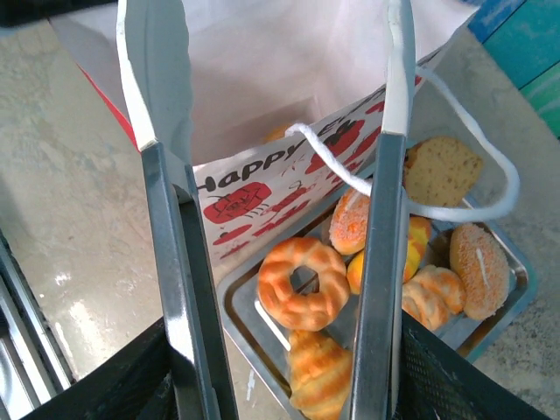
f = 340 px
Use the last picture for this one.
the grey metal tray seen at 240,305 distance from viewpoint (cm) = 39.5
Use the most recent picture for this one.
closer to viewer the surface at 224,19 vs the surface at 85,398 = surface at 85,398
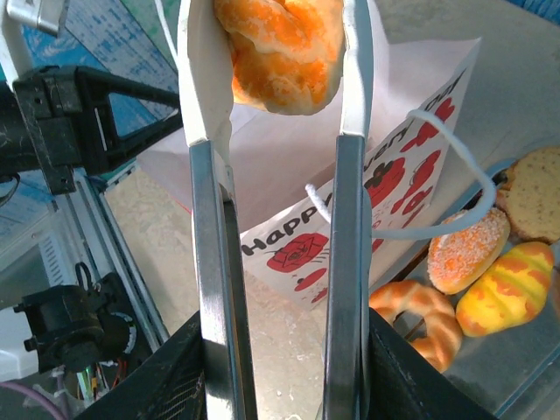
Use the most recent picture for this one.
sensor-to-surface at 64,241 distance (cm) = 60.1
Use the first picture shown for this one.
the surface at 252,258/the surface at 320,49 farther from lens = surface at 252,258
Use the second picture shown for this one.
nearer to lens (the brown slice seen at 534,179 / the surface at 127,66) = brown slice seen at 534,179
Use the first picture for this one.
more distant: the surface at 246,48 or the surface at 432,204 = surface at 432,204
